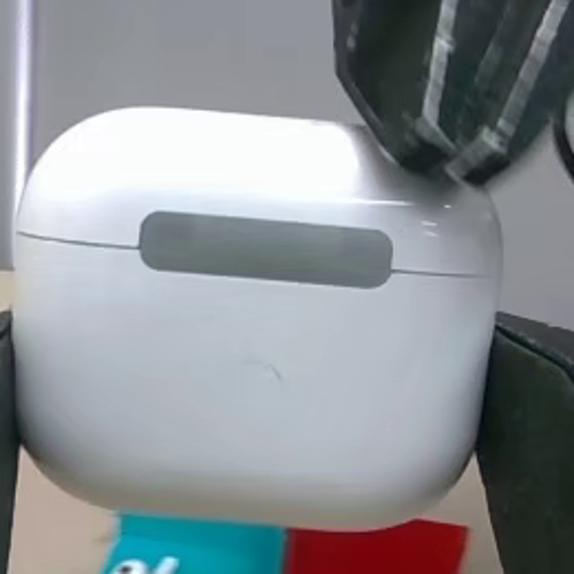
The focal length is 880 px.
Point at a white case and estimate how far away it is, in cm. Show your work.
Location: (257, 305)
Edge pixels: (16, 298), (489, 338)
Size in the image = √((489 - 16)² + (338 - 298)²) = 475 px
True size ≈ 4.9 cm
Depth = focal length × true size / size in the image = 880 × 4.9 / 475 = 9.1 cm
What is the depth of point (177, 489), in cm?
9.2
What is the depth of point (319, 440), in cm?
8.9
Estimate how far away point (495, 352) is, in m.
0.093
